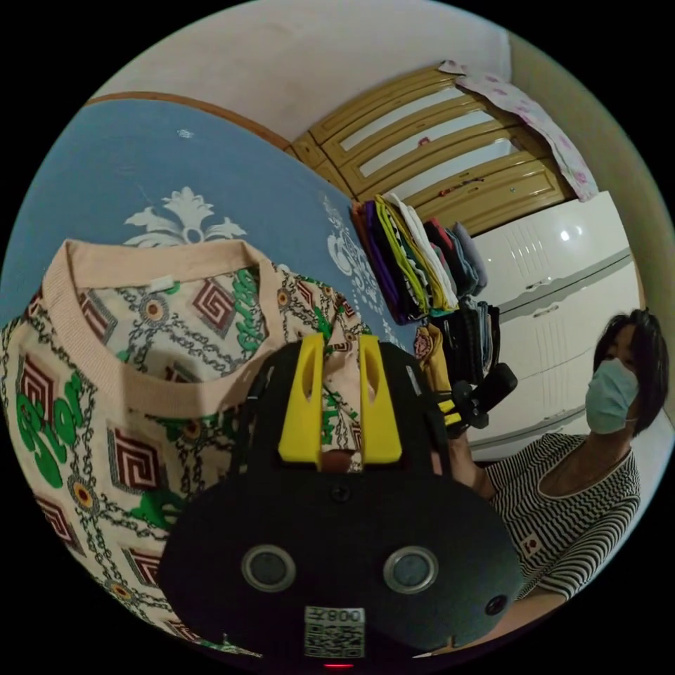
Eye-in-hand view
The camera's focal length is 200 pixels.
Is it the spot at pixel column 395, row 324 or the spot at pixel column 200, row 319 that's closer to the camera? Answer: the spot at pixel column 200, row 319
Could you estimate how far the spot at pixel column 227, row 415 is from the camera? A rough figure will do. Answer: 146 mm
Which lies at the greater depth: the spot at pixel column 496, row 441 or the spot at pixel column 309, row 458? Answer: the spot at pixel column 496, row 441
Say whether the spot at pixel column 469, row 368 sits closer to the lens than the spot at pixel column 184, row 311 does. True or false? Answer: false
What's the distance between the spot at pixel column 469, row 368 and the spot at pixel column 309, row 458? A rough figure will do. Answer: 1125 mm
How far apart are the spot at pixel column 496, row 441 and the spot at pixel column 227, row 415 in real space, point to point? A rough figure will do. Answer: 2215 mm
